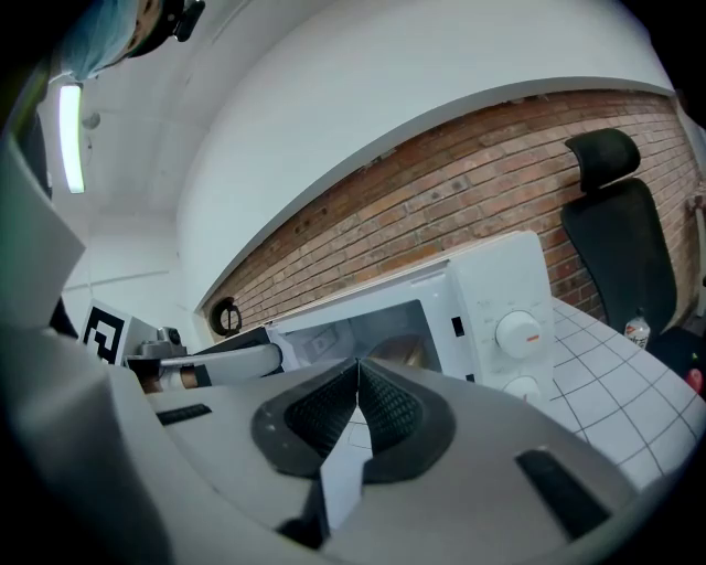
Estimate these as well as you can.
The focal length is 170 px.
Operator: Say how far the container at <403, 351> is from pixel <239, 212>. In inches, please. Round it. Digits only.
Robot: 43
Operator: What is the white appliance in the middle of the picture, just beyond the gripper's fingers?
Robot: It looks like a microwave oven.
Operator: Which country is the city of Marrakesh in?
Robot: Marrakesh is in Morocco.
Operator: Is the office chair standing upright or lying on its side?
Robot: The office chair is standing upright.
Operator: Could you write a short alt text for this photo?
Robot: A fisheye view past a gripper's dark fingers towards a white appliance on a tiled surface, with a brick wall behind.
